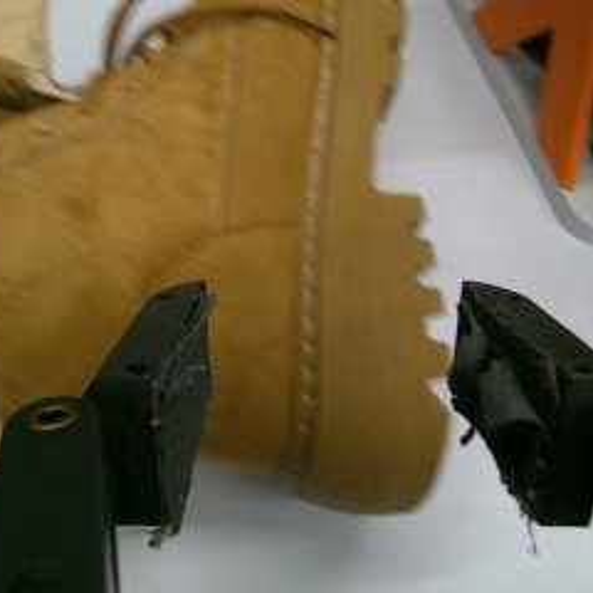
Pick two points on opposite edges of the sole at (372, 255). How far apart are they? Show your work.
Physical size ≈ 4.1 cm
Edge pixels: (306, 251), (431, 259)
Apparent size = √((431 - 306)² + (259 - 251)²) = 125 px
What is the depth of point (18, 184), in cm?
16.2
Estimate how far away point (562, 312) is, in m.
0.269
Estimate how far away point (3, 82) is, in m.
0.184
